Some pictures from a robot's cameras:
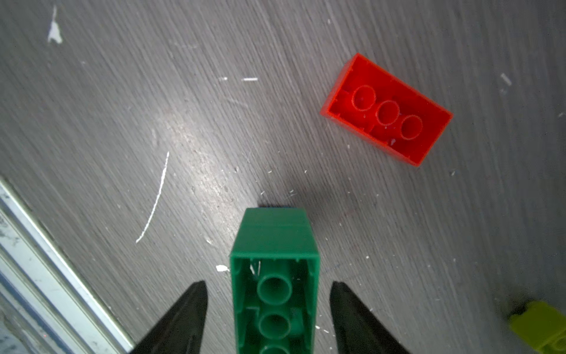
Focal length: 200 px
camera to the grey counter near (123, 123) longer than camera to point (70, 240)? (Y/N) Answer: N
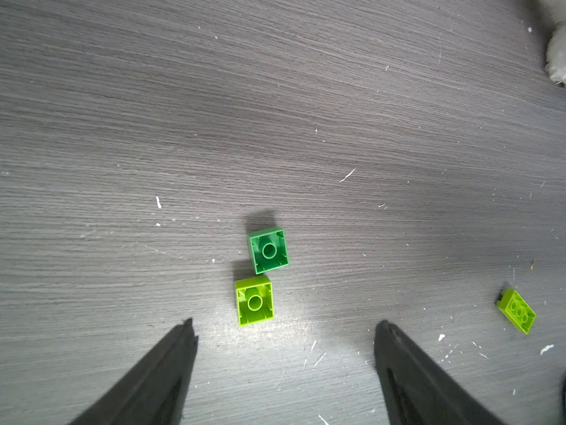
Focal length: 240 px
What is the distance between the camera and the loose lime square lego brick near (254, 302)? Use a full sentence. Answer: The estimated depth of the loose lime square lego brick near (254, 302) from the camera is 216 millimeters.
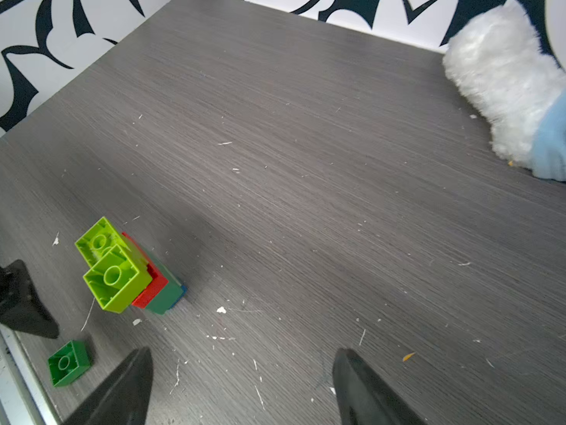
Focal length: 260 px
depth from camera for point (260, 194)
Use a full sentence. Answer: The z-distance from the camera to point (260, 194) is 364 millimeters.
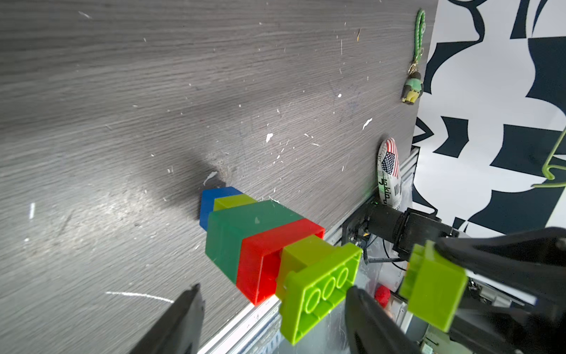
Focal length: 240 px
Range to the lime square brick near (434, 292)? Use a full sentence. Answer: The depth of the lime square brick near (434, 292) is 127 millimeters.
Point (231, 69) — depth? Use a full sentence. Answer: Point (231, 69) appears at a camera distance of 192 millimeters.
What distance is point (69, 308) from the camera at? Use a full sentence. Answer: The camera sees point (69, 308) at a depth of 152 millimeters.
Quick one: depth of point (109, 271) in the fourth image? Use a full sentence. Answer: The distance from the camera to point (109, 271) in the fourth image is 164 millimeters.
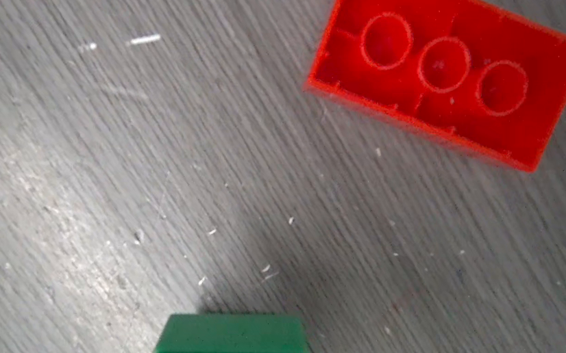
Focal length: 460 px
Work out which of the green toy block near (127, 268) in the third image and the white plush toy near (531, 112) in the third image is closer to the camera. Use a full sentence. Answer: For the green toy block near (127, 268) in the third image versus the white plush toy near (531, 112) in the third image, closer to the camera is the green toy block.
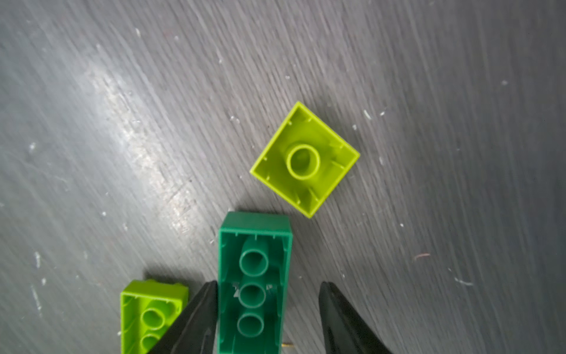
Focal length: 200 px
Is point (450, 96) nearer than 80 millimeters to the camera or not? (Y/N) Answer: N
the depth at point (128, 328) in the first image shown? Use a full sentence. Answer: Point (128, 328) in the first image shown has a depth from the camera of 185 millimeters.
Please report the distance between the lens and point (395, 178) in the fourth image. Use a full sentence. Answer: Looking through the camera, point (395, 178) in the fourth image is about 486 millimeters away.
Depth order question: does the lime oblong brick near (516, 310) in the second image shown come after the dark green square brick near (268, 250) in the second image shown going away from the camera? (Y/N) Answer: Y
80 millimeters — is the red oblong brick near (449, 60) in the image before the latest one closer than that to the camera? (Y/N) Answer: N
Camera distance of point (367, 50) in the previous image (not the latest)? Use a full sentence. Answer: Point (367, 50) in the previous image (not the latest) is at a depth of 130 millimeters.
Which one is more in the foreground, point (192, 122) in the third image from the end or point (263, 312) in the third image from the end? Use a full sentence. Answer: Measured from the camera, the closer of point (192, 122) in the third image from the end and point (263, 312) in the third image from the end is point (192, 122) in the third image from the end.
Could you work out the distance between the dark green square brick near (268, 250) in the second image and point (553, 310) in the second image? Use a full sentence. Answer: The vector from the dark green square brick near (268, 250) in the second image to point (553, 310) in the second image has a length of 489 millimeters.
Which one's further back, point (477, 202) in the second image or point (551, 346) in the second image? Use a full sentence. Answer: As for point (477, 202) in the second image and point (551, 346) in the second image, the farther away is point (551, 346) in the second image.
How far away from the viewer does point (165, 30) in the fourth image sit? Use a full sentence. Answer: The depth of point (165, 30) in the fourth image is 148 millimeters.
